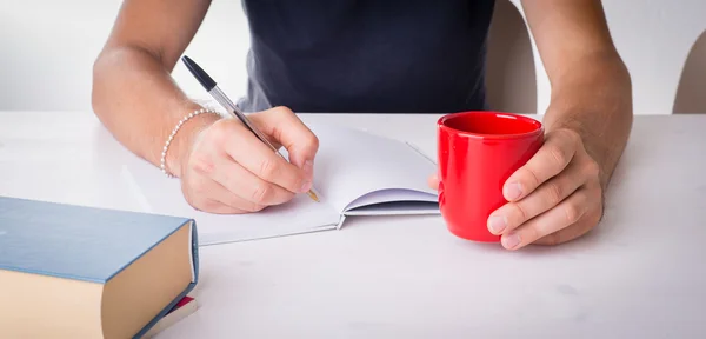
Prompt: What does the pen at (230, 106) measure across?
Response: 0.7 cm

Prompt: Guess the length of the red mug at (480, 166).
[A] 13.0 cm [B] 6.6 cm [C] 9.2 cm [D] 4.7 cm
Response: C

Prompt: Give me the longest visible dimension of the pen at (230, 106).
[A] 15.5 cm [B] 25.1 cm [C] 9.6 cm
Response: A

